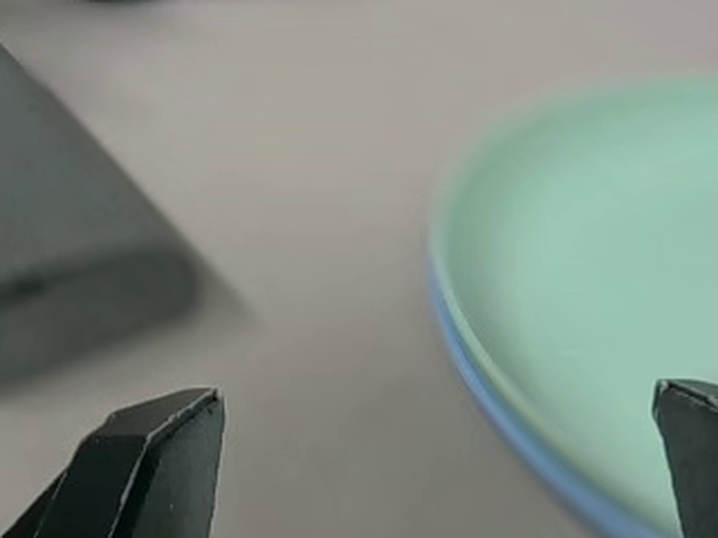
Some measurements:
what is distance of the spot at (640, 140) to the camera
26.3 cm
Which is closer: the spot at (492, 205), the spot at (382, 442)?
The spot at (382, 442)
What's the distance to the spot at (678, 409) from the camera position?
10.1 cm
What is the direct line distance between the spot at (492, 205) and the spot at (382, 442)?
7.4 cm
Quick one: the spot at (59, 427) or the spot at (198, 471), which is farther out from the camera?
The spot at (59, 427)
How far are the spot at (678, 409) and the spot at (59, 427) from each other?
13.3 cm
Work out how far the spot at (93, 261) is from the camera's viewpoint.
19.6 cm
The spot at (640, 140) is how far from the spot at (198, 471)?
20.8 cm
